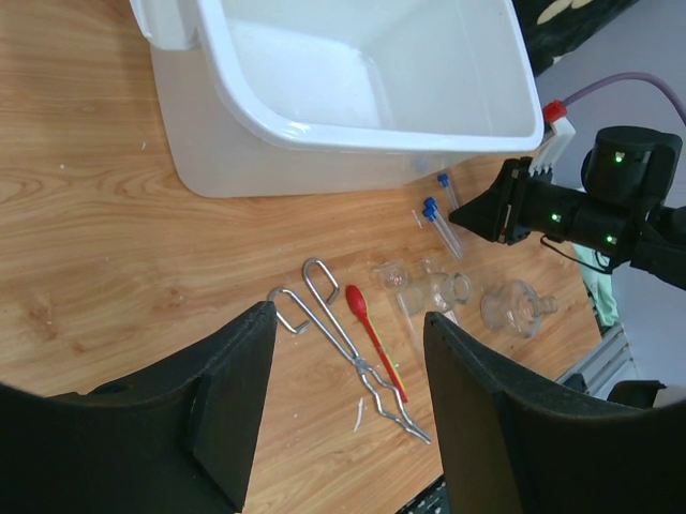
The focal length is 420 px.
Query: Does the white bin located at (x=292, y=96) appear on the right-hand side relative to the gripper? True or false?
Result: false
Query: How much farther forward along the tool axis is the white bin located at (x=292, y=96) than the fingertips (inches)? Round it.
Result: 14 in
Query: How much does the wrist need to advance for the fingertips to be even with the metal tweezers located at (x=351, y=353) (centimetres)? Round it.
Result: 13 cm
